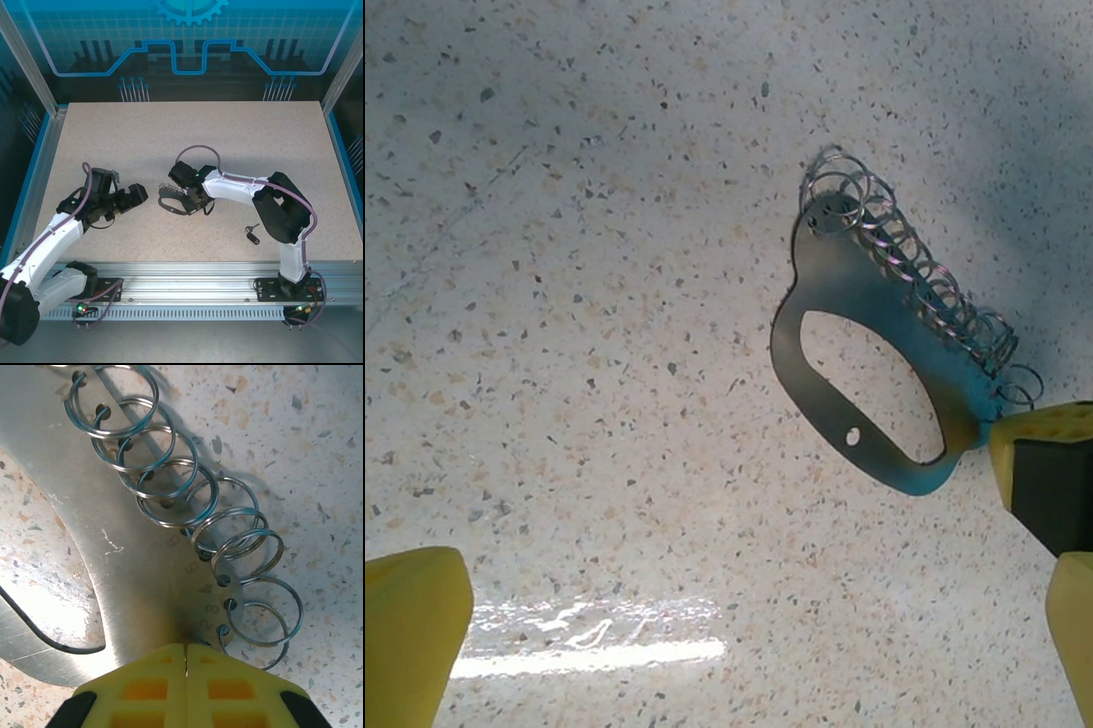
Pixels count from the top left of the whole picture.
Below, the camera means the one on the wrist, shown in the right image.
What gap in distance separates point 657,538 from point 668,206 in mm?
111

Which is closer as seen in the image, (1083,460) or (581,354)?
(581,354)

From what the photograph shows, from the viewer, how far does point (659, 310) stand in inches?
7.68

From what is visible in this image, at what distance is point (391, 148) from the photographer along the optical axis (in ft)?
0.51

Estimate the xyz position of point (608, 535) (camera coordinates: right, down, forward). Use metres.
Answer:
(-0.039, 0.055, 0.191)

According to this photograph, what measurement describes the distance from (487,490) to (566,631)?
0.05 m

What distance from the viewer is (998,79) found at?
0.896ft

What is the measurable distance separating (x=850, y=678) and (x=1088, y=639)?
19.4 centimetres

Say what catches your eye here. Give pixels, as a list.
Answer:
- keyring (789, 346)

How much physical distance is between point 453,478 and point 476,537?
0.02 metres

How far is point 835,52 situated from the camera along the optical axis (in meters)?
0.22

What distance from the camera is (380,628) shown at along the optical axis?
0.07 m

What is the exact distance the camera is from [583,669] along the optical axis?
190 mm

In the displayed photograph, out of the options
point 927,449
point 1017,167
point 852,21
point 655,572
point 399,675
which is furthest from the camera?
point 1017,167

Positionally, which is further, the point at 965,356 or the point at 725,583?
the point at 965,356

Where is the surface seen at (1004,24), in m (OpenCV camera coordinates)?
(0.131, -0.162, 0.273)

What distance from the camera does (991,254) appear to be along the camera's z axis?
11.01 inches

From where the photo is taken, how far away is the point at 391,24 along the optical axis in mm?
152
